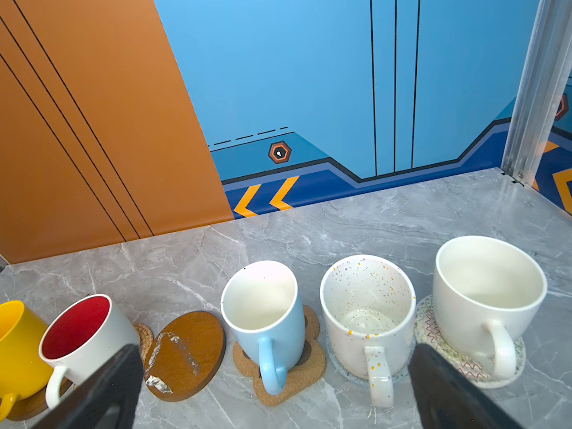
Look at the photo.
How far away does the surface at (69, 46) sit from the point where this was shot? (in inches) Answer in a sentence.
Looking through the camera, the surface at (69, 46) is about 17 in away.
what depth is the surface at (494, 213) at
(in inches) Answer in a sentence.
The surface at (494, 213) sits 18 in from the camera.
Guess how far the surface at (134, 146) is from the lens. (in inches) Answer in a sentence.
The image puts the surface at (134, 146) at a depth of 21 in.
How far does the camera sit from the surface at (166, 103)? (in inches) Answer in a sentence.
Along the camera's viewing axis, the surface at (166, 103) is 19 in out.
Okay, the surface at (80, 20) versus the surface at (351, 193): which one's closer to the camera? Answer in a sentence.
Of the surface at (80, 20) and the surface at (351, 193), the lower depth value goes to the surface at (80, 20).
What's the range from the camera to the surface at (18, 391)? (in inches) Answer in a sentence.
The depth of the surface at (18, 391) is 14 in.
